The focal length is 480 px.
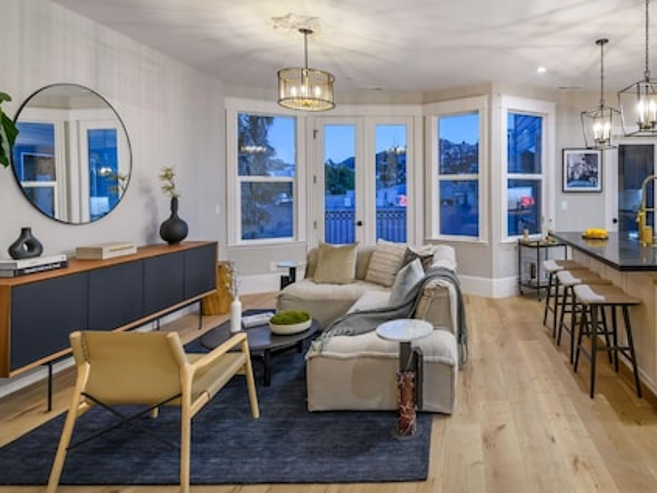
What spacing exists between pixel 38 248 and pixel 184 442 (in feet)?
6.70

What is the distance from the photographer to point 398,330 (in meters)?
2.67

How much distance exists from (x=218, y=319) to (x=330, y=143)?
116 inches

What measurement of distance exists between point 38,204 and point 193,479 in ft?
8.47

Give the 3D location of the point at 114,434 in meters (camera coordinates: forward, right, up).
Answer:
(2.84, -1.17, -1.04)

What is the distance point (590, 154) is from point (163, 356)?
638 centimetres

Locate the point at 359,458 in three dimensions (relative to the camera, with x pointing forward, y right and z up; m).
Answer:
(2.46, 0.17, -1.06)

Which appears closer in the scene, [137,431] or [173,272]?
[137,431]

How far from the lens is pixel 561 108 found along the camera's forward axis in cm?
654

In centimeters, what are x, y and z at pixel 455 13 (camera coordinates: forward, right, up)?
(385, 105, 191)

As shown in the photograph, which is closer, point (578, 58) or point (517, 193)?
point (578, 58)

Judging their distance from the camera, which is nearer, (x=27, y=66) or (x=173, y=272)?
(x=27, y=66)

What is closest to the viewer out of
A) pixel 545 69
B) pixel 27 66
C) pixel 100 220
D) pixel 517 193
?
pixel 27 66

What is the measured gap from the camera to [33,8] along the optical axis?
12.4 ft

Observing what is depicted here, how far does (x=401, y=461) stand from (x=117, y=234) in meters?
3.46

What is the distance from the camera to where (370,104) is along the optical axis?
6745 millimetres

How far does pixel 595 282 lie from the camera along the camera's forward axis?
366 centimetres

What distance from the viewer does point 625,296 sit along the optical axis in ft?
10.4

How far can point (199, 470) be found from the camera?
243 cm

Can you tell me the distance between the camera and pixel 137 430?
2.90m

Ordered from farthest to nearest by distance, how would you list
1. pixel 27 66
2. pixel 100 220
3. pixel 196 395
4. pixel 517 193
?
pixel 517 193, pixel 100 220, pixel 27 66, pixel 196 395

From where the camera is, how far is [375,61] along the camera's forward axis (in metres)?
5.24

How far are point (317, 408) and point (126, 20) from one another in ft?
11.8
